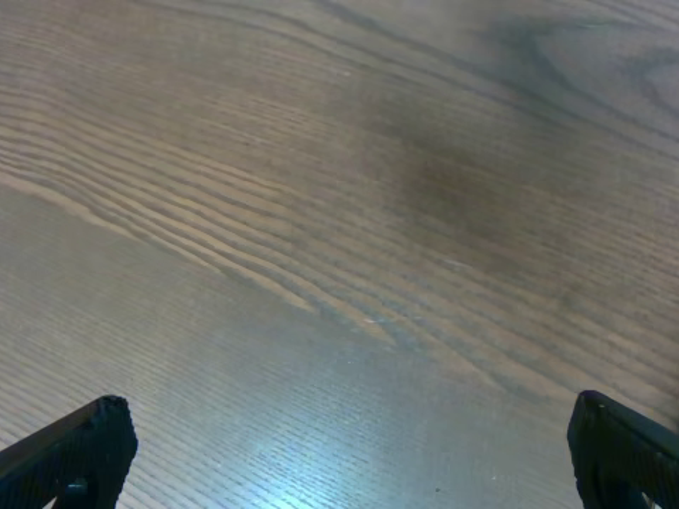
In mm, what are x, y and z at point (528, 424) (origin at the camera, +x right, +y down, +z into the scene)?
(124, 112, 300)

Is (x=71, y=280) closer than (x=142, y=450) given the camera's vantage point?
No

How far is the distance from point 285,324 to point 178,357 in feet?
0.272

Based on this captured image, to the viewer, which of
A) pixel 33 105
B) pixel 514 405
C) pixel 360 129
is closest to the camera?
pixel 514 405

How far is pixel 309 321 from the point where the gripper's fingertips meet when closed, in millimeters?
236

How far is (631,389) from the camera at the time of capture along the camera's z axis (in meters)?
0.296

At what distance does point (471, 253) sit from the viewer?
0.325 meters

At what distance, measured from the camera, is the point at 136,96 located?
0.384 m

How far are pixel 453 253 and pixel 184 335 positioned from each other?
205 mm

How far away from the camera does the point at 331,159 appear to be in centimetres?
35.1

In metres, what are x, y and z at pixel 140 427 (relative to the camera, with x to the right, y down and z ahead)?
(-0.144, 0.126, 0.331)

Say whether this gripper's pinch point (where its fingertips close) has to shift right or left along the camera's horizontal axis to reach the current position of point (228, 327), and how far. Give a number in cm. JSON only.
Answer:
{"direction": "left", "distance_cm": 8.1}

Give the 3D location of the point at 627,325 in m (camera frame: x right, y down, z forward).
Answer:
(0.192, 0.048, 0.303)

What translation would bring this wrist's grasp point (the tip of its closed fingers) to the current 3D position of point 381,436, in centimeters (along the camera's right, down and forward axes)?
(2.9, 8.9, 21.5)

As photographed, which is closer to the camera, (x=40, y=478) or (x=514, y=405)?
(x=40, y=478)

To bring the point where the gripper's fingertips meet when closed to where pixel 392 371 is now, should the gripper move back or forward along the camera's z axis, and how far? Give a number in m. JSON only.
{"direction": "forward", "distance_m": 0.222}

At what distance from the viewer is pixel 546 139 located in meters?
0.333

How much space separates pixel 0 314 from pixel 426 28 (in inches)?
16.03

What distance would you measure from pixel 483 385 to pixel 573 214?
13.5 cm

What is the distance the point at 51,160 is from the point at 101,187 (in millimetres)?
55

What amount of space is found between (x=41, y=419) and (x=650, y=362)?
433mm

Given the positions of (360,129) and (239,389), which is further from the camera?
(360,129)

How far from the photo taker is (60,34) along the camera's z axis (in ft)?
1.333

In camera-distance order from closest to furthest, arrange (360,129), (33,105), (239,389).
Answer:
(239,389), (360,129), (33,105)

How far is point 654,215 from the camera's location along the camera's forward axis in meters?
0.314

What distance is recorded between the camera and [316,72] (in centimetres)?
36.7

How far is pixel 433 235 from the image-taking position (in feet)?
1.085
